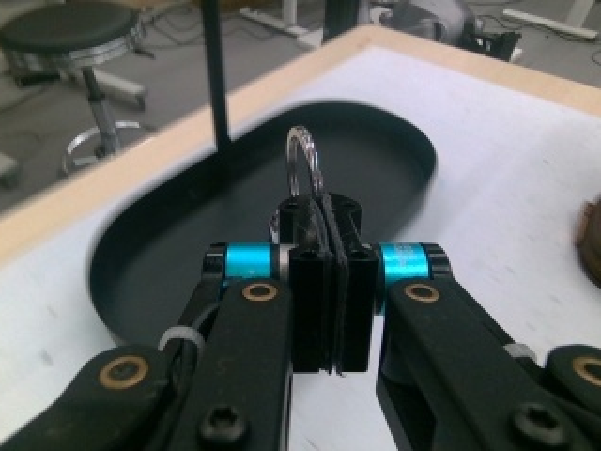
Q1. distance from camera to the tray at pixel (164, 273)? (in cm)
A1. About 28.1 cm from the camera.

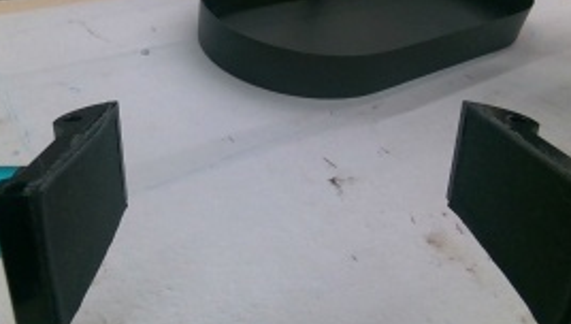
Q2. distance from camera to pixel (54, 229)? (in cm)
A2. About 7.0 cm from the camera.

